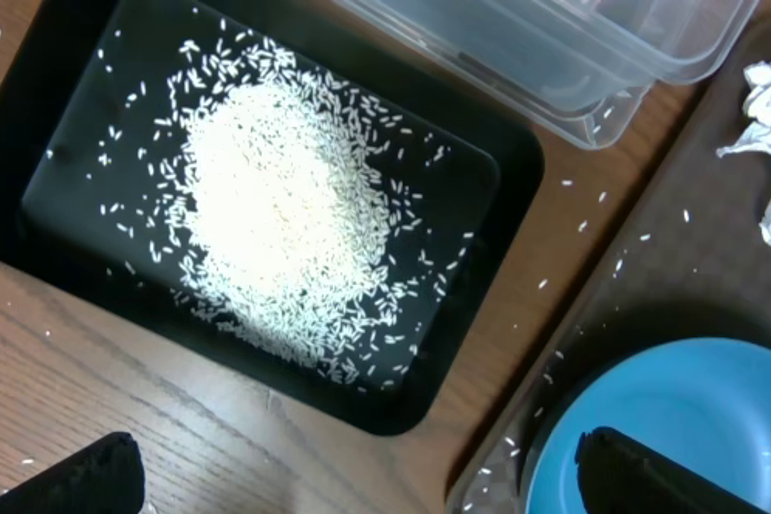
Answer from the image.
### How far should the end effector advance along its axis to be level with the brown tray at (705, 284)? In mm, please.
215 millimeters forward.

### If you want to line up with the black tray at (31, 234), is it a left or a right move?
The black tray at (31, 234)? left.

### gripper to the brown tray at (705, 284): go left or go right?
Right!

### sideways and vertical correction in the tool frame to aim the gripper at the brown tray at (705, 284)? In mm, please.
Move 224 millimeters right and 71 millimeters down.

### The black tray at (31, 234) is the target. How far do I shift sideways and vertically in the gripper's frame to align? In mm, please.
You'd move 188 millimeters left and 31 millimeters down.

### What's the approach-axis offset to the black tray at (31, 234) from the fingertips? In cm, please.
Estimated 19.9 centimeters.

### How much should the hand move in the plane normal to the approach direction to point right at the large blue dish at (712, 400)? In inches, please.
You'd move 8.9 inches right and 5.3 inches down.

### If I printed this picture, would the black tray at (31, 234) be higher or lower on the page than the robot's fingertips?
The black tray at (31, 234) is higher in the picture.

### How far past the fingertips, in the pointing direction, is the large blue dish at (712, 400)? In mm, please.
I'd say 180 millimeters.

